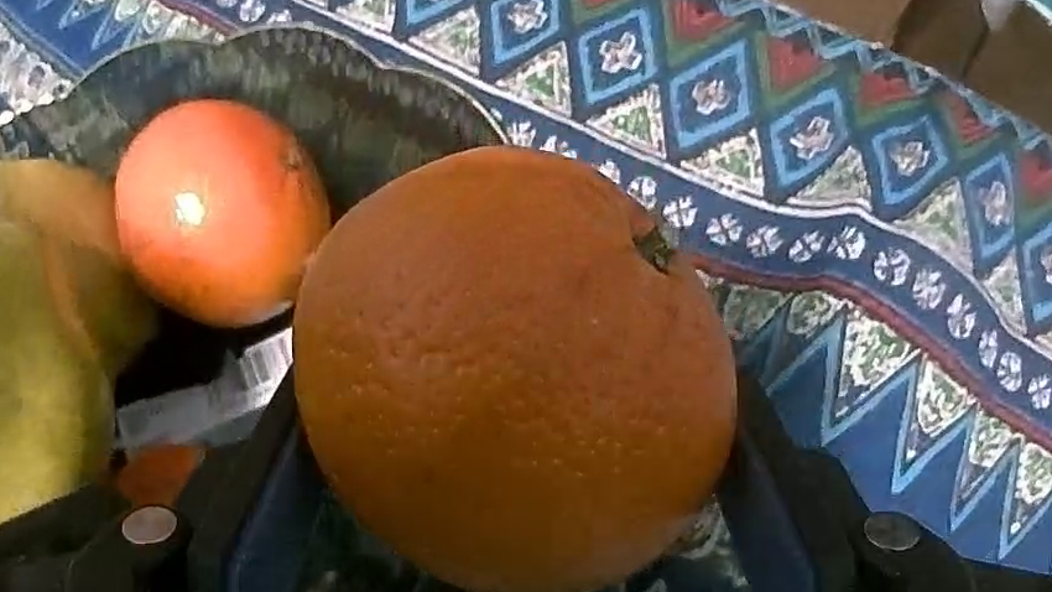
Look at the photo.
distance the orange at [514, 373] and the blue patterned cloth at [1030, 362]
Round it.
around 0.19 metres
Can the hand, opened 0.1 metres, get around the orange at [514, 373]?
yep
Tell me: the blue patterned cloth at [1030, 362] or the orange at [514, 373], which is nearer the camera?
the orange
